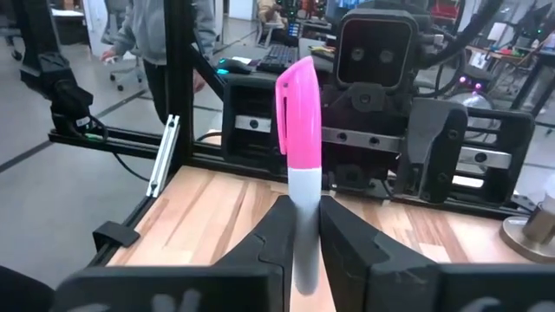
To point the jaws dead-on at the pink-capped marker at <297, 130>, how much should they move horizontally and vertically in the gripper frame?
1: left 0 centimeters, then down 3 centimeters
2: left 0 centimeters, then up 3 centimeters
2
